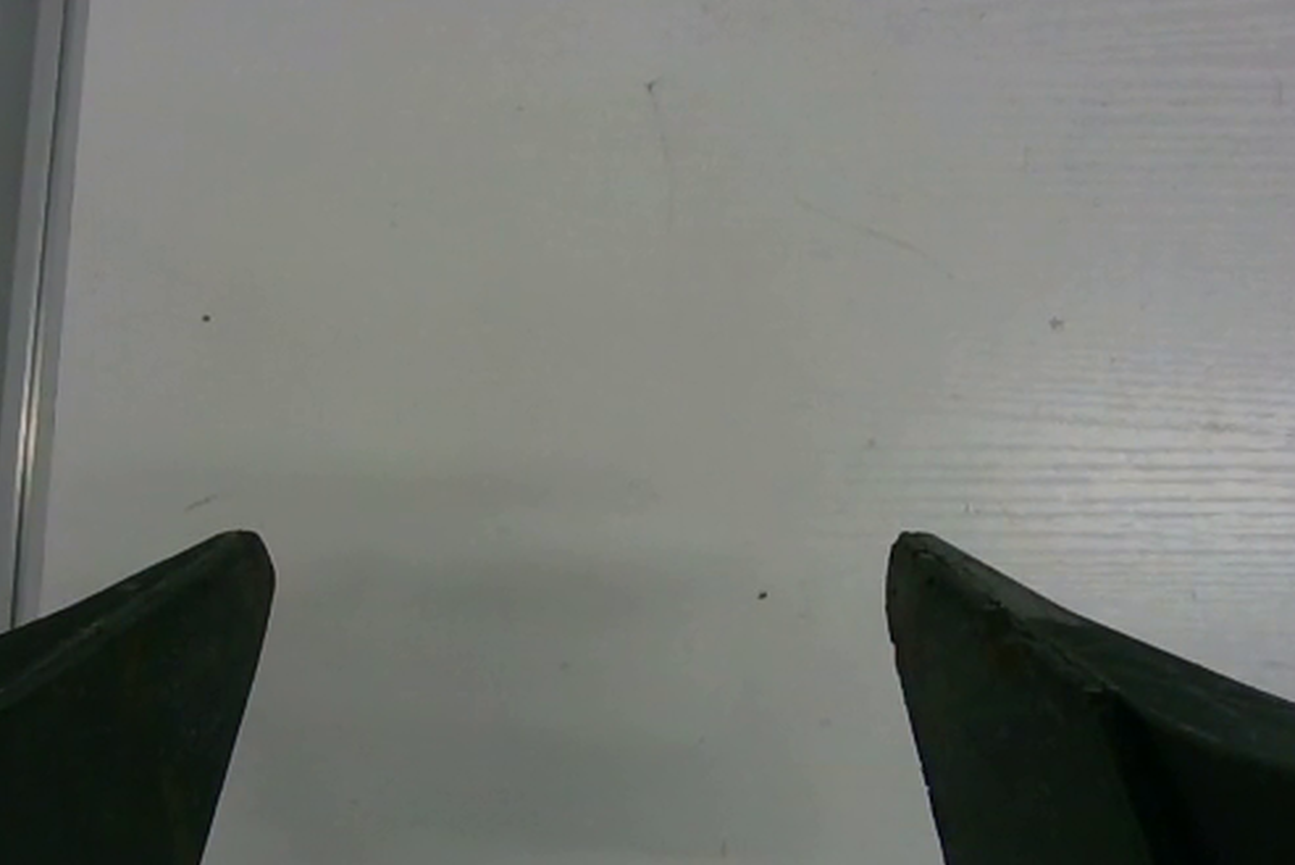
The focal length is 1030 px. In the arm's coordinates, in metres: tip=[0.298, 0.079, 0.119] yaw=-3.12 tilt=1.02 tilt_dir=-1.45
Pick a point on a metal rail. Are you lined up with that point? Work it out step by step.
Metal rail: pixel (40, 327)
Spot straight below the gripper: (670, 562)
Error right in the picture ≈ -0.194 m
Error up in the picture ≈ 0.073 m
Picture right, in the arm's axes = (cos(yaw), sin(yaw)) = (cos(-3.12), sin(-3.12)) = (-1.000, -0.022)
Picture up, in the arm's axes = (-sin(yaw), cos(yaw)) = (0.022, -1.000)
Move = error right × picture right + error up × picture up = -0.194 × (-1.000, -0.022) + 0.073 × (0.022, -1.000) = (0.196, -0.069) m
Goal = tip + move = (0.298, 0.079) + (0.196, -0.069) = (0.494, 0.010) m
Length of the move = √(0.196² + (-0.069)²) = 0.208 m
Lined up (within 0.02 m)? 0.208 ≥ 0.02, so no
